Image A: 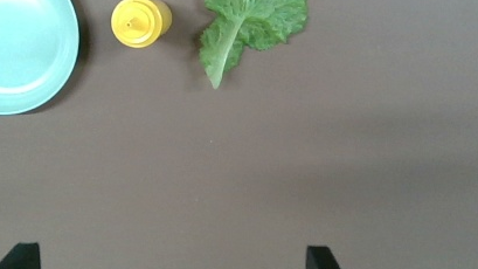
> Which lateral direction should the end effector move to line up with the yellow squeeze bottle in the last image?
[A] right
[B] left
B
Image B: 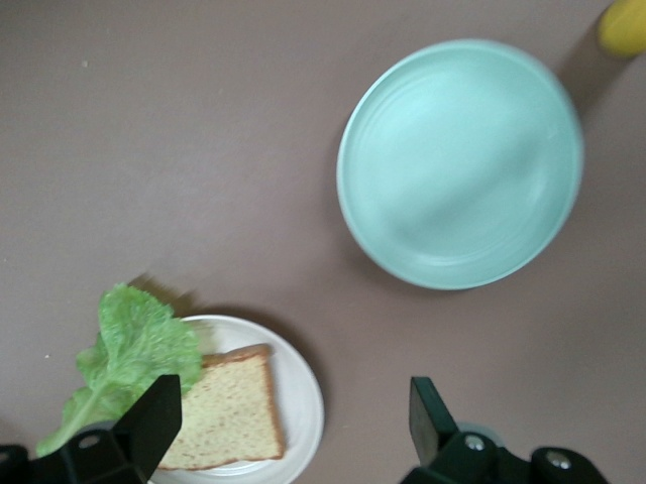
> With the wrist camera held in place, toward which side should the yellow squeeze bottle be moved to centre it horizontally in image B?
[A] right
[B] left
B
